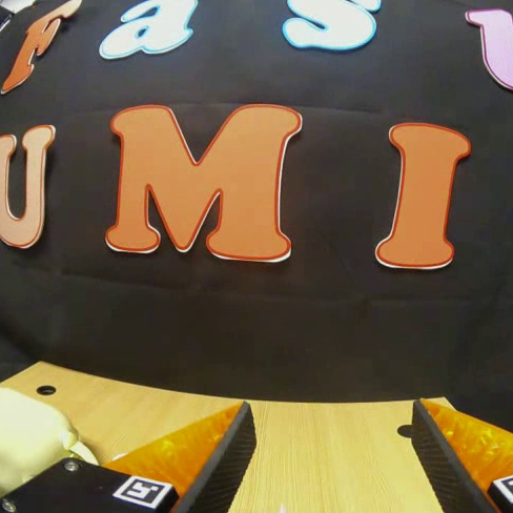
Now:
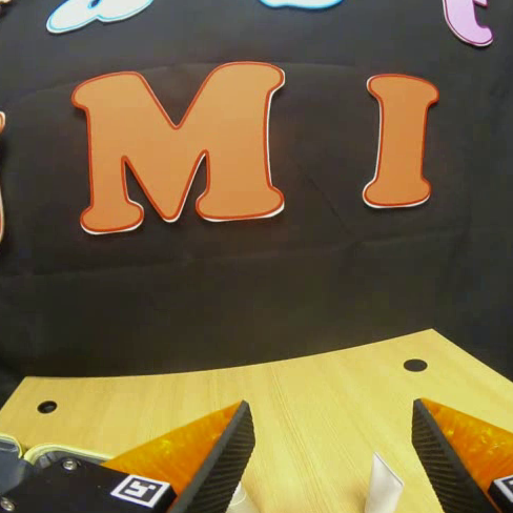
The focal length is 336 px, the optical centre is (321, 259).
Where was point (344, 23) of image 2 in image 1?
[371, 66]
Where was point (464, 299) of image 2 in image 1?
[483, 371]
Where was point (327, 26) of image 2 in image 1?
[352, 69]
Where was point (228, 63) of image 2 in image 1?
[250, 105]
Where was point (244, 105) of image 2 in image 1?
[260, 149]
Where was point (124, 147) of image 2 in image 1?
[149, 176]
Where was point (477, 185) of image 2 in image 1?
[512, 249]
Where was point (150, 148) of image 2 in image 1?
[172, 181]
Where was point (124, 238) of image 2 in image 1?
[141, 258]
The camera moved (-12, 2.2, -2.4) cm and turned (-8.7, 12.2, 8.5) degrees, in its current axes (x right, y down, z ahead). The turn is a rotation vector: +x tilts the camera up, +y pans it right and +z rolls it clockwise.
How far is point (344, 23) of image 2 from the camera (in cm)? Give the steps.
Match in image 1: (371, 66)
Lens distortion: too large to triangulate
Depth by eye: about 48.4 cm
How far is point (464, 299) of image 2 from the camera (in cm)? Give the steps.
Match in image 1: (483, 371)
Lens distortion: too large to triangulate
Depth by eye: about 84.3 cm
